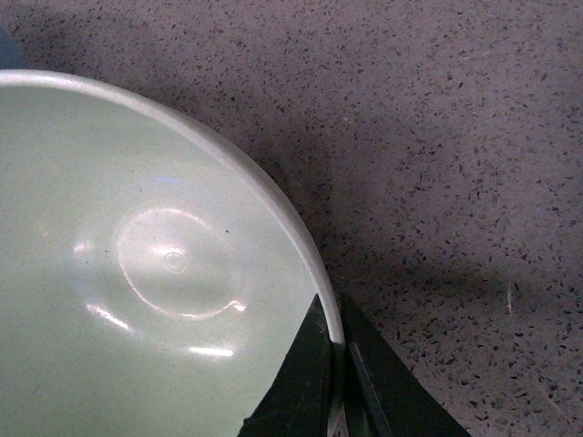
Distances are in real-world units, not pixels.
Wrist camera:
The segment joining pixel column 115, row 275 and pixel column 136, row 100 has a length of 9 cm.
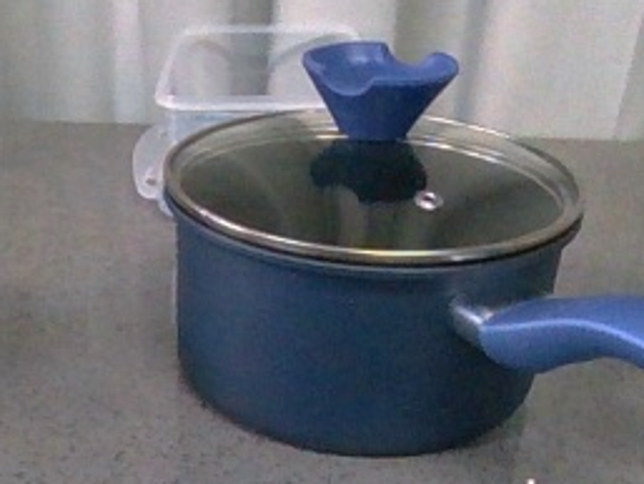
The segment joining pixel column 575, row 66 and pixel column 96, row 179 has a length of 37 cm.
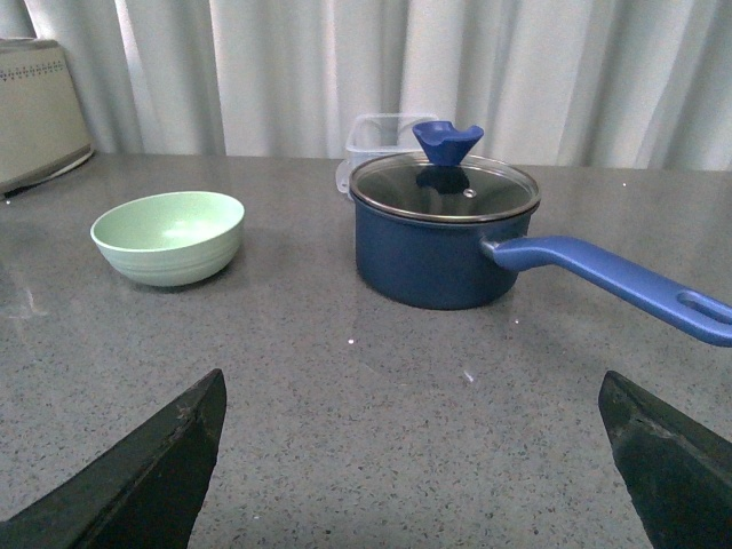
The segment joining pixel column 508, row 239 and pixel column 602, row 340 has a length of 11 cm.
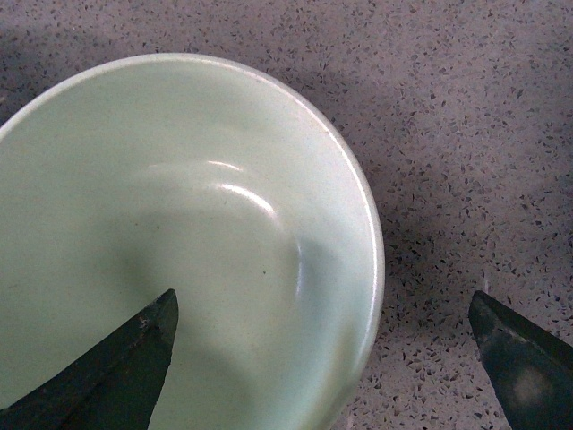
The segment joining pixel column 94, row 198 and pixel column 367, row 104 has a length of 12 cm.
